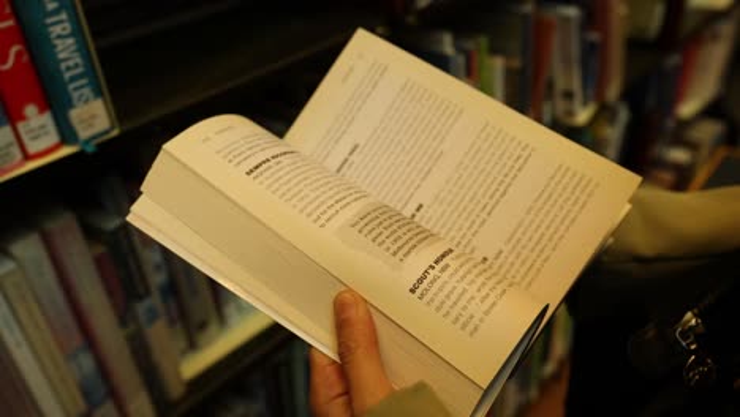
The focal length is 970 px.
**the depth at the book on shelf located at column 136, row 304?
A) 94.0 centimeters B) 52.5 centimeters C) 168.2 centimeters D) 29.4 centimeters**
A

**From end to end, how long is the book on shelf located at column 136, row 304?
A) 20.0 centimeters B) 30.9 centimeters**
A

